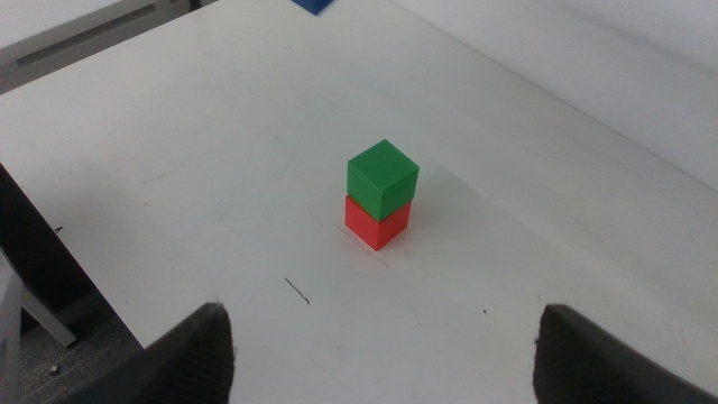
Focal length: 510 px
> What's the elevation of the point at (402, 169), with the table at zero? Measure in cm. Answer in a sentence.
Relative to the table, the height of the point at (402, 169) is 10.8 cm.
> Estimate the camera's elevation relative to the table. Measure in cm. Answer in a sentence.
The lens's height over the table is 47.6 cm.
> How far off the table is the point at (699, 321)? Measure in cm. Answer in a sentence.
Relative to the table, the height of the point at (699, 321) is 0.0 cm.
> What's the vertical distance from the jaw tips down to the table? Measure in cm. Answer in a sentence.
To bring its tips level with the table, the hand must descend 36.2 cm.
